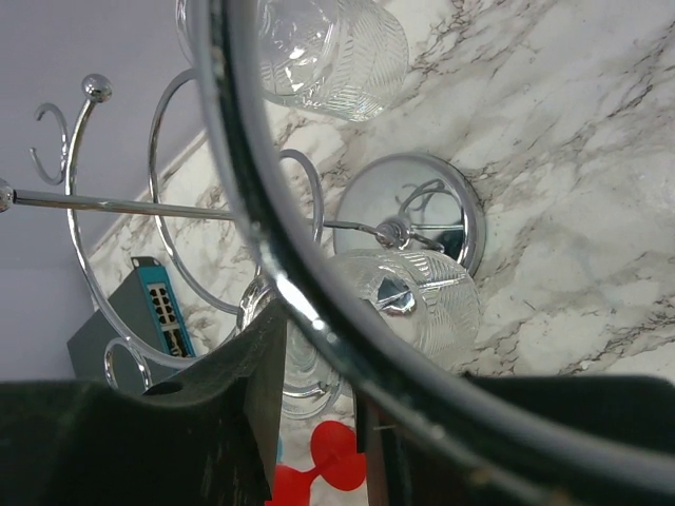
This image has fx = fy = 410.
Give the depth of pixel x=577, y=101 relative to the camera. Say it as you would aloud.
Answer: three hundred three millimetres
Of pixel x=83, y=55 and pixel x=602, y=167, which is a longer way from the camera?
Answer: pixel x=83, y=55
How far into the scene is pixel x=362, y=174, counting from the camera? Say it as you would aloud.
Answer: three hundred ninety-two millimetres
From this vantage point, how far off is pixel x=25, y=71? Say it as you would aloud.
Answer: three hundred eighty-six millimetres
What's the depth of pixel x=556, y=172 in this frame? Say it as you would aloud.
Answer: three hundred thirteen millimetres
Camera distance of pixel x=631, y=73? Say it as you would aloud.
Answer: two hundred eighty-four millimetres
